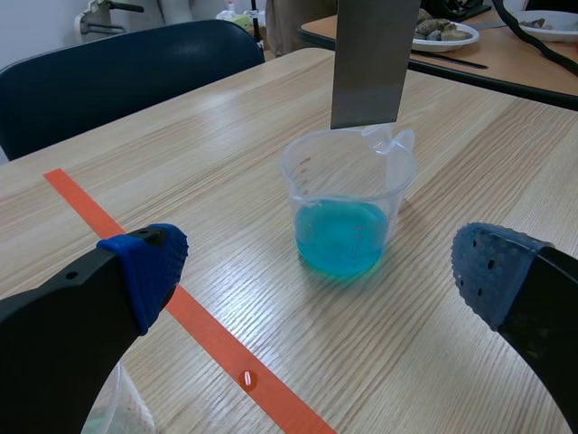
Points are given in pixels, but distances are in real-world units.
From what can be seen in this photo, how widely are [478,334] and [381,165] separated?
14.1 cm

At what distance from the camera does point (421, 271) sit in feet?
0.922

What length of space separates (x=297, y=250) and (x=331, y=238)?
5.9 cm

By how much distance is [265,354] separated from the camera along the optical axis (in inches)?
9.27

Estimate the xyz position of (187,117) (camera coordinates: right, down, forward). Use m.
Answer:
(-0.147, -0.149, 0.498)

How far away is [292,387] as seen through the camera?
0.219 meters

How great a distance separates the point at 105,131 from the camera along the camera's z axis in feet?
1.562

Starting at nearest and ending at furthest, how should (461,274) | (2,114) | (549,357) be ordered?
1. (549,357)
2. (461,274)
3. (2,114)

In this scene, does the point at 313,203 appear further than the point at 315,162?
No

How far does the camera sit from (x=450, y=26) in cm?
66.9

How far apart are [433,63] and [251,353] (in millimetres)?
587

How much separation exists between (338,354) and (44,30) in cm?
213.5

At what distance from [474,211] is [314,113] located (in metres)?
0.256

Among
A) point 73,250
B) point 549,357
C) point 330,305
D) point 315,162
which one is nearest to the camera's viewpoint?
point 549,357

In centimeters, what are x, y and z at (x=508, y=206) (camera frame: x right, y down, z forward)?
(20.5, -1.6, 33.3)

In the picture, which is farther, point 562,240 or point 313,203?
point 562,240

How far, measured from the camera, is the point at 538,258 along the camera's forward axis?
2.93 inches

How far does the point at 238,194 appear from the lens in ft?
1.190

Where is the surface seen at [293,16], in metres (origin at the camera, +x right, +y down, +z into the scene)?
(0.003, -0.622, 1.056)

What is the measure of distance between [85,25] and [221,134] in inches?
68.46

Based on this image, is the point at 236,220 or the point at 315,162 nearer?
the point at 315,162

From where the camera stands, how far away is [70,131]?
49.2 cm

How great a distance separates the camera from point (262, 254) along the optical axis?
302 millimetres
